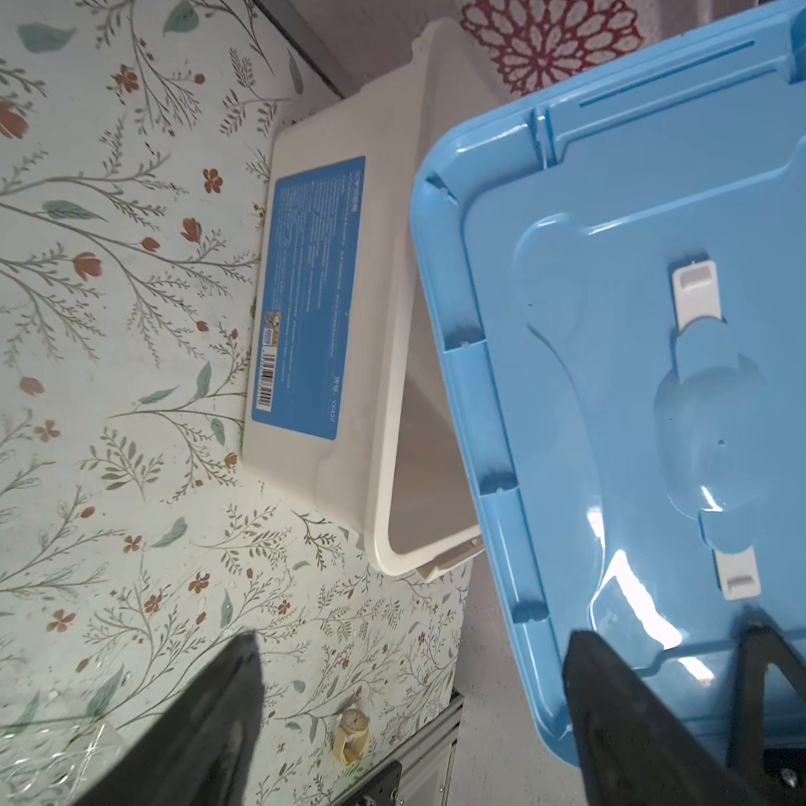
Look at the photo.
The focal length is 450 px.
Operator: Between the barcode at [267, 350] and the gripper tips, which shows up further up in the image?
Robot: the barcode at [267, 350]
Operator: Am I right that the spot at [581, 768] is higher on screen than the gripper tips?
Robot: no
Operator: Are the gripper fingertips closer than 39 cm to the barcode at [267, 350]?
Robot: yes
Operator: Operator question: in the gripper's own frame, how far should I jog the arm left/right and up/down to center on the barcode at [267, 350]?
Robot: 11.5 cm left and 4.0 cm down
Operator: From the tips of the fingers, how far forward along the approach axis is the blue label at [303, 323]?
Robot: roughly 26.1 cm
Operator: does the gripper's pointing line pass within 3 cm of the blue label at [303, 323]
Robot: no
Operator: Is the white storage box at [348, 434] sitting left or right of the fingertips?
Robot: left
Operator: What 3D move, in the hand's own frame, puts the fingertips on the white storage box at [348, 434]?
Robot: 4.4 cm left, 6.6 cm down and 19.7 cm forward
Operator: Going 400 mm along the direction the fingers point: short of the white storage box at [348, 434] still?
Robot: no
